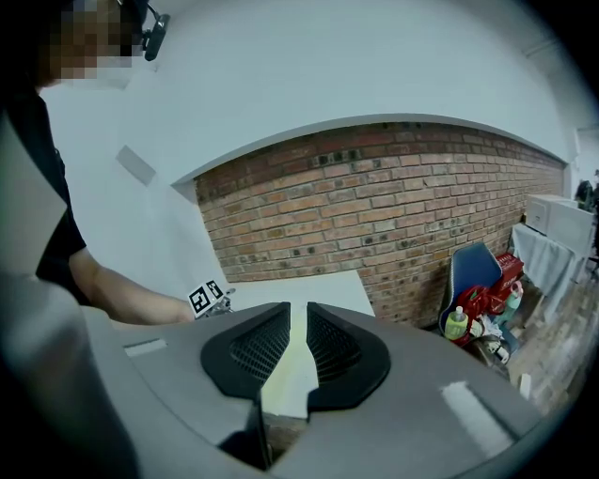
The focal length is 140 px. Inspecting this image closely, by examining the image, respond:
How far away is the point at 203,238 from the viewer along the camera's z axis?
29.47 inches

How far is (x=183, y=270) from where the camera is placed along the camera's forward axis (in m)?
0.621

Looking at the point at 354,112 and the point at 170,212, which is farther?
the point at 170,212

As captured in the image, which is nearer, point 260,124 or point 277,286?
point 260,124

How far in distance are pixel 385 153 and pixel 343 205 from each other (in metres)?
0.310

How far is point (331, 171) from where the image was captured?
0.583 metres

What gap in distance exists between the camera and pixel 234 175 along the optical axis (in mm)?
644

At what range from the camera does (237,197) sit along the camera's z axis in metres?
0.680

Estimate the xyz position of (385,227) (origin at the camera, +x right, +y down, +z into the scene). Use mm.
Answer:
(414, -55, 625)

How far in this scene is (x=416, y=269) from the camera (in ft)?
2.187

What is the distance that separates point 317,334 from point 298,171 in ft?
2.082

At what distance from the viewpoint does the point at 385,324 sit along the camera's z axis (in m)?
0.069

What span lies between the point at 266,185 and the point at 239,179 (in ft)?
0.495

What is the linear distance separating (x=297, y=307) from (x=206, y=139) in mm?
810

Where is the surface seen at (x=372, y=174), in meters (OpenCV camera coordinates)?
(0.329, -0.292, 0.560)

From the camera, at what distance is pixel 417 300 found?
0.733 metres

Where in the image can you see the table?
(314,292)

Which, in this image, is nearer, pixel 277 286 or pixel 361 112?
pixel 361 112
